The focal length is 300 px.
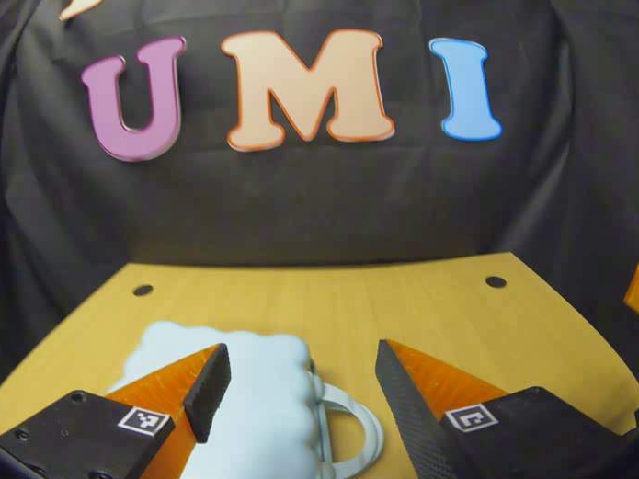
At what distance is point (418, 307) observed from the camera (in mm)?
547

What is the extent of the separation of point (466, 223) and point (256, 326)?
55.4cm

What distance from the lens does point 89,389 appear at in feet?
0.986

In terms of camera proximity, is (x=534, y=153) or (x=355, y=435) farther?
(x=534, y=153)

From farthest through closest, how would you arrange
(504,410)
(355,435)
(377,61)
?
1. (377,61)
2. (355,435)
3. (504,410)

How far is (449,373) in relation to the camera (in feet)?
0.354

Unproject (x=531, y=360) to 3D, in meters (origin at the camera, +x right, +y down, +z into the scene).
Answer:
(0.367, 0.241, 0.365)

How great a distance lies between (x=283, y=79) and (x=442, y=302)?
1.949 ft

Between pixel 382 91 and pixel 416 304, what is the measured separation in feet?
1.614

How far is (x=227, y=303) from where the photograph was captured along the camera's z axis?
22.21 inches

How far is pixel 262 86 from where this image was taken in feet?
1.611

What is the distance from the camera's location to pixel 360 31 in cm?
44.7

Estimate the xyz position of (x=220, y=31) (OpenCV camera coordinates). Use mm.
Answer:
(-192, -470, 422)

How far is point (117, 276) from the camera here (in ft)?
2.066

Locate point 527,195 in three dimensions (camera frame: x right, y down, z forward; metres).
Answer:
(0.570, -0.127, 0.649)

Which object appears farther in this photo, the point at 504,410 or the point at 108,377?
the point at 108,377

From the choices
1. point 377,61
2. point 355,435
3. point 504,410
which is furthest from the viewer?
point 377,61

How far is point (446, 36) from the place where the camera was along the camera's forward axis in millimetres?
455

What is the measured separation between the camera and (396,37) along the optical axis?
18.00 inches

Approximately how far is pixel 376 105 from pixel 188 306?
605mm

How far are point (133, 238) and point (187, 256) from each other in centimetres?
15.2

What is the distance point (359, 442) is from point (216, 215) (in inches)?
22.00

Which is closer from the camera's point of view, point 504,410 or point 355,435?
point 504,410
